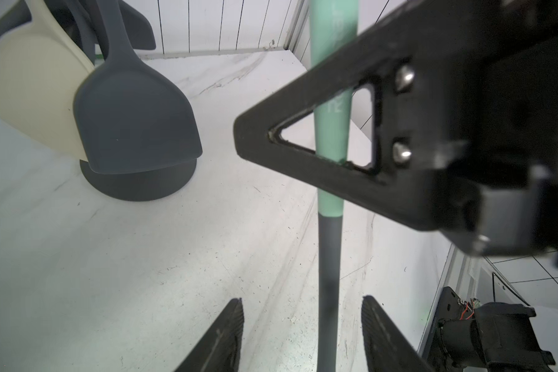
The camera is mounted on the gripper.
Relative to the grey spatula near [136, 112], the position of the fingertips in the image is lower.
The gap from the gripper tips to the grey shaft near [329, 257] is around 1.0 inches.
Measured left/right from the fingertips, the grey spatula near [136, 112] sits 5.8 inches left.
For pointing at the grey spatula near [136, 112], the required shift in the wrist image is up.
